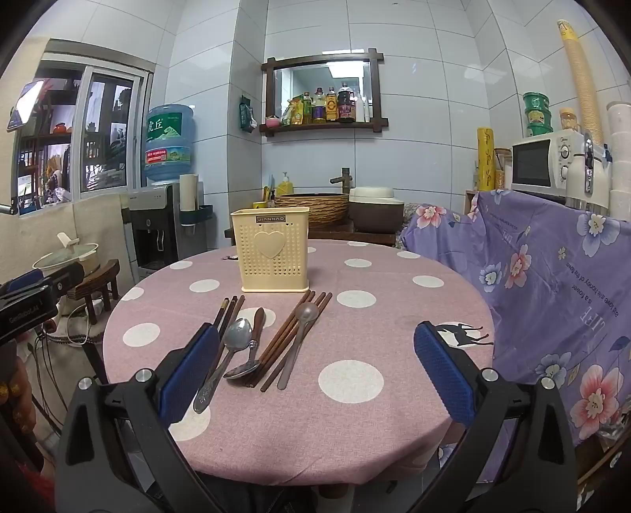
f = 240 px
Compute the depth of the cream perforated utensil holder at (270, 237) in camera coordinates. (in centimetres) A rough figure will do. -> Approximately 43 centimeters
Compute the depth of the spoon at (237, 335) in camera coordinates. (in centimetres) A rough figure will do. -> Approximately 30 centimeters
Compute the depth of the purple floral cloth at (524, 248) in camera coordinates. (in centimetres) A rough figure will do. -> Approximately 60 centimeters
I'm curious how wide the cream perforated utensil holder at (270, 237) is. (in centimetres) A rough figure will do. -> Approximately 13 centimeters
